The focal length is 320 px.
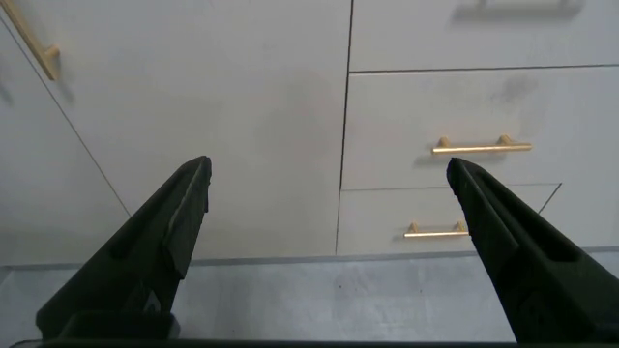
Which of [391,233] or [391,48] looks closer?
[391,48]

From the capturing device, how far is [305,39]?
0.347 m

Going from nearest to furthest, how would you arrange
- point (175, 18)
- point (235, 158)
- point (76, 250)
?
point (175, 18)
point (235, 158)
point (76, 250)

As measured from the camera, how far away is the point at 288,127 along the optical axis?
1.407 ft

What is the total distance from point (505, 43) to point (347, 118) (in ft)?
0.650

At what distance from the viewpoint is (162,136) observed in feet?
1.436

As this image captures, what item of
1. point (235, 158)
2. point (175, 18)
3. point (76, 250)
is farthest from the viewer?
point (76, 250)

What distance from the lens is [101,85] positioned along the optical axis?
38.2cm

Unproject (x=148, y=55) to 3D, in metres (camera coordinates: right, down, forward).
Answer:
(-0.181, -0.134, 0.356)

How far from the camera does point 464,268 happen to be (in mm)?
721

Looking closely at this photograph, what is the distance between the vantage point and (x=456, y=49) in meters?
0.363

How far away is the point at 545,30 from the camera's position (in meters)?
0.352

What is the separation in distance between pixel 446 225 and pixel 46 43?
2.123 ft

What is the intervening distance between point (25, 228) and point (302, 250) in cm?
52.5

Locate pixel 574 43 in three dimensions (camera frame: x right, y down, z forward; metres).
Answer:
(0.305, -0.151, 0.362)

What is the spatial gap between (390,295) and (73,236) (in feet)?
2.167

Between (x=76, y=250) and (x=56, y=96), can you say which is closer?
(x=56, y=96)

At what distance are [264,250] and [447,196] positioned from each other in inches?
14.34

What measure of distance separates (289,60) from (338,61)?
0.187 feet

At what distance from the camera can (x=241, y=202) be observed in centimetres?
53.9

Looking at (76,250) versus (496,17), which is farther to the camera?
(76,250)

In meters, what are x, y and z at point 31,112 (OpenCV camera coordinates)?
(-0.357, -0.080, 0.405)

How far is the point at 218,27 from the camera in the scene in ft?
1.104
